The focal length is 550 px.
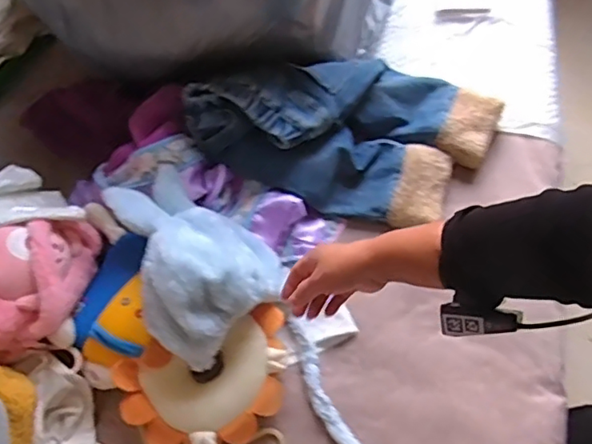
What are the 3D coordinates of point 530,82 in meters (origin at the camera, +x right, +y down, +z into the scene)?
(0.393, -0.234, 0.881)

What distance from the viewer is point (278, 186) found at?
32.82 inches

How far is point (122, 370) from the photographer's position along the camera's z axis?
73.1 cm

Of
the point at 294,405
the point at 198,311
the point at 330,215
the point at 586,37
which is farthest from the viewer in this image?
the point at 586,37

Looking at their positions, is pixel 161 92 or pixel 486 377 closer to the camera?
pixel 486 377

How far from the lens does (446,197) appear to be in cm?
82.8

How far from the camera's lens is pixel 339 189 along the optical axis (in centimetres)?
84.1

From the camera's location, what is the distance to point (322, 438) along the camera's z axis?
73.5 cm

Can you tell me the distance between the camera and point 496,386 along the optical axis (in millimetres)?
720

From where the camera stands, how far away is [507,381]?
725 millimetres

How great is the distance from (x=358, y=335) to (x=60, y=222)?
417mm

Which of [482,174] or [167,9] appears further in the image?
[482,174]

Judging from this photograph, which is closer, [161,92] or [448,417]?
[448,417]

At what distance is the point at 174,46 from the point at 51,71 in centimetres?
30.4

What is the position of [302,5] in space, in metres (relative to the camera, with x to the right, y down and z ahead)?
(0.011, -0.289, 0.739)

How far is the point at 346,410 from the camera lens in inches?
29.40

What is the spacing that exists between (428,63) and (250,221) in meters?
0.413

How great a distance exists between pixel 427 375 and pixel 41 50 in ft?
2.672

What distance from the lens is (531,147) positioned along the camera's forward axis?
2.764 feet

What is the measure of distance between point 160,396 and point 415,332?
346mm

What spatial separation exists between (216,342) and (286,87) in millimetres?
367

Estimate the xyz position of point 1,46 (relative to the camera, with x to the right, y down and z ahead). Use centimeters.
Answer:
(-45.7, -27.8, 94.2)

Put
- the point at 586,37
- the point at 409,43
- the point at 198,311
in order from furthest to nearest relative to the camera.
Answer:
the point at 586,37 → the point at 409,43 → the point at 198,311
